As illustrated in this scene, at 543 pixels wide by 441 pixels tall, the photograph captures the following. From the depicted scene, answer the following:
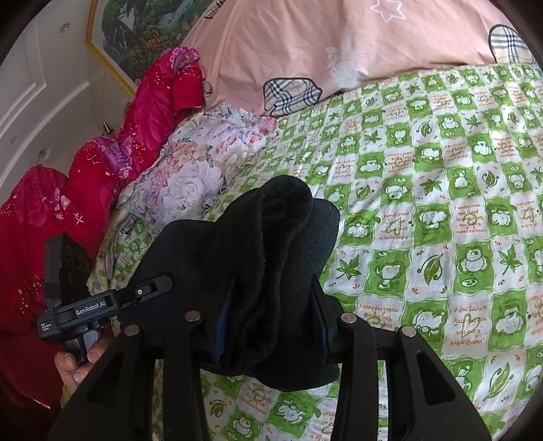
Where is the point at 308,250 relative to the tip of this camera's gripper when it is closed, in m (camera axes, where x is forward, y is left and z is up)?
(-0.015, -0.020, 0.022)

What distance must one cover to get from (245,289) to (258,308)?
0.040ft

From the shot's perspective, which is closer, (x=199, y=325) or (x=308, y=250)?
(x=199, y=325)

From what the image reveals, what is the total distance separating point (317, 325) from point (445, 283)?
0.130m

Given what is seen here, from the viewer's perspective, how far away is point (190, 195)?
485 millimetres

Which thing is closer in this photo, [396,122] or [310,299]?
[310,299]

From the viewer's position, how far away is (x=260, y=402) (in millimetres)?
147

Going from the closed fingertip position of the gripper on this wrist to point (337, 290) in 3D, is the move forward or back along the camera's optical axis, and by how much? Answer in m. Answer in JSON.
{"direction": "forward", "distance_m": 0.061}

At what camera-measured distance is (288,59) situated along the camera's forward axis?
35.6 cm

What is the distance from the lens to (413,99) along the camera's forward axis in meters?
0.227

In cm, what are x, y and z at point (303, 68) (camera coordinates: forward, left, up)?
(36.3, -7.5, 34.5)

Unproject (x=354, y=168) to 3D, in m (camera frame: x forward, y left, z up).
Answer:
(0.268, -0.118, 0.078)

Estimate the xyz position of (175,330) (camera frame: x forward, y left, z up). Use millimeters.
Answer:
(67, 36, -40)

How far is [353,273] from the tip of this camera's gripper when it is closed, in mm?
102

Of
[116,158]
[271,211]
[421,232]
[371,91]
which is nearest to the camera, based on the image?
[271,211]

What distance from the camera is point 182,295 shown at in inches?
6.78

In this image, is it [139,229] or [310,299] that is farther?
[139,229]

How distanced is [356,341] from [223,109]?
68.8 cm

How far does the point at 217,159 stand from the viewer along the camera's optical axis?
19.82 inches

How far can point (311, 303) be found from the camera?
9.7 cm

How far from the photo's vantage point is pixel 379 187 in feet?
0.738

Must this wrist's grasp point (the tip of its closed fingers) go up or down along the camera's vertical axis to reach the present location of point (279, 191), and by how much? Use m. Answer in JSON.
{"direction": "up", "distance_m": 0.056}

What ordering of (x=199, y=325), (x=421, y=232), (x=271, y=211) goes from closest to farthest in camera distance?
(x=199, y=325) → (x=271, y=211) → (x=421, y=232)

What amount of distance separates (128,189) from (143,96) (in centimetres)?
30.3

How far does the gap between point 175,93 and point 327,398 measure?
2.425 ft

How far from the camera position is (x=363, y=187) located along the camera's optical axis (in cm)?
24.1

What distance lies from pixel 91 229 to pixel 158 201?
0.643 ft
